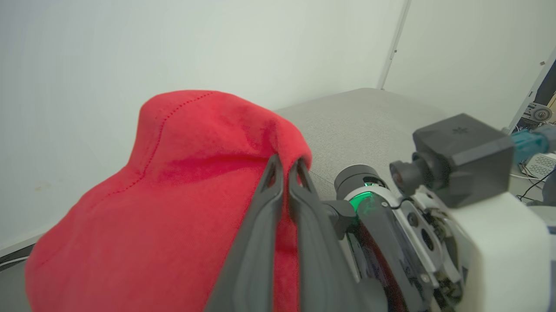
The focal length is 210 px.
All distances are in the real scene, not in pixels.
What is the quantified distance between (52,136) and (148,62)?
266 millimetres

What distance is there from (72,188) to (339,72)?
1.25m

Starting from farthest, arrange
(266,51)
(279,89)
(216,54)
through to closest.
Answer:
(279,89) → (266,51) → (216,54)

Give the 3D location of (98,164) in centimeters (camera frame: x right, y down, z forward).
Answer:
(-45.6, 3.8, 53.1)

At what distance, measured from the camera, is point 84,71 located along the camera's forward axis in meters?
0.44

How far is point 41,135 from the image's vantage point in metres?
0.42

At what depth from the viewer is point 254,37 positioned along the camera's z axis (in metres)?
0.72

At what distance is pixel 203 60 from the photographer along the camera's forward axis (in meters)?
0.62

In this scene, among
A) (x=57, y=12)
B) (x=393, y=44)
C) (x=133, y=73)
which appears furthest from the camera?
(x=393, y=44)

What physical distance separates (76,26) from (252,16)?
1.509 ft

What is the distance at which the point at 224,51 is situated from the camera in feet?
2.16

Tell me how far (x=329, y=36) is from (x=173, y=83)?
2.605 feet

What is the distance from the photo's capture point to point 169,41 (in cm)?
53.5

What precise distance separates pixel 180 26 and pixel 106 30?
0.550ft

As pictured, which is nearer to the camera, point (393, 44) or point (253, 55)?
point (253, 55)

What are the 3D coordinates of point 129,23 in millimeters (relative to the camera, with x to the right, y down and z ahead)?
(-328, -282, 459)

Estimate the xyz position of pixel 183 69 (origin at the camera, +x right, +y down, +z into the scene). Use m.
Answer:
(-0.263, -0.227, 0.592)

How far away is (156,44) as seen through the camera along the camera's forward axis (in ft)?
1.70

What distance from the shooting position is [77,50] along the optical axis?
41.3 centimetres

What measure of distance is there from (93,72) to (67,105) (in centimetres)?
8.8

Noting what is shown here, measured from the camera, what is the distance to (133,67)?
1.649 feet

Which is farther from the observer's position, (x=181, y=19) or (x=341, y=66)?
(x=341, y=66)

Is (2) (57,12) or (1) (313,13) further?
(1) (313,13)
